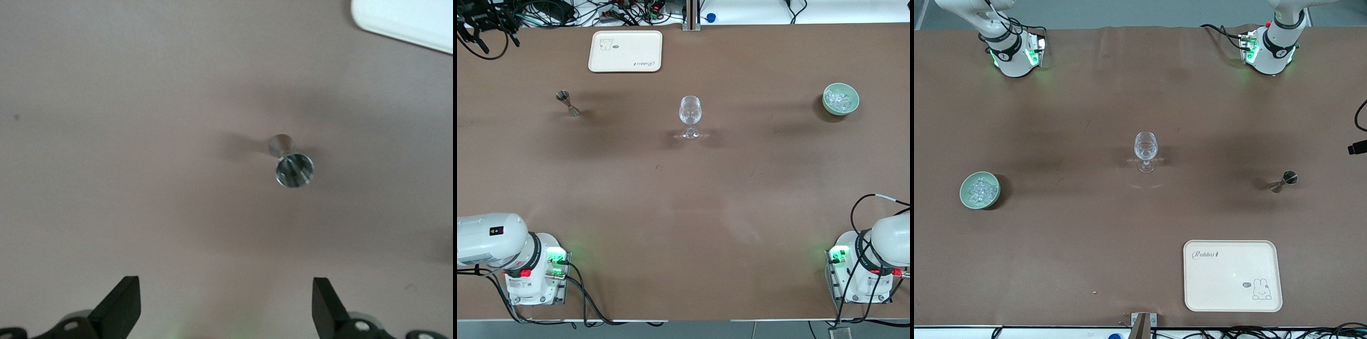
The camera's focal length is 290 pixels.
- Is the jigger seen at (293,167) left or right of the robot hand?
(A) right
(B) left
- (A)
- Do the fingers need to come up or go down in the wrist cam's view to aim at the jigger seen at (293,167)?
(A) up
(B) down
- (A)
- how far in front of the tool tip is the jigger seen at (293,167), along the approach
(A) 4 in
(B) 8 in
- (B)
